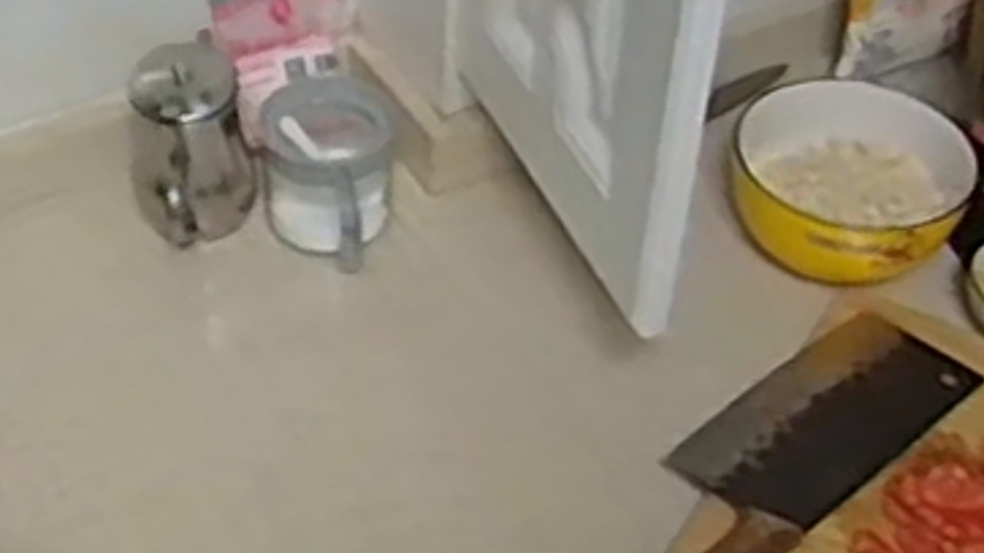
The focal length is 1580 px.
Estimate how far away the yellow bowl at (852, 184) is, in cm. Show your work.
Endpoints: (727, 179), (977, 179)
True span ~ 16.9 cm
Span in the image = 977 - 727 = 250 px
Distance = focal length * true span / span in the image = 1580 * 16.9 / 250 = 106.8 cm
